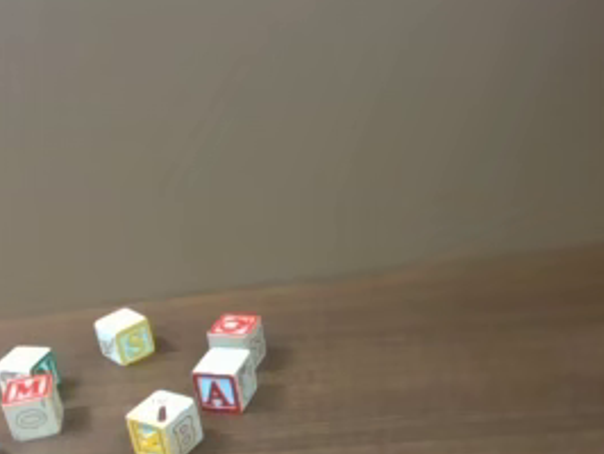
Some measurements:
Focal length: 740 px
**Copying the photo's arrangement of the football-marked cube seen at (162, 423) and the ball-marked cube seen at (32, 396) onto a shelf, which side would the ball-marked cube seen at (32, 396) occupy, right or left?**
left

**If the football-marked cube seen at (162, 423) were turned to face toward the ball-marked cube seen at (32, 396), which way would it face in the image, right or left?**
left

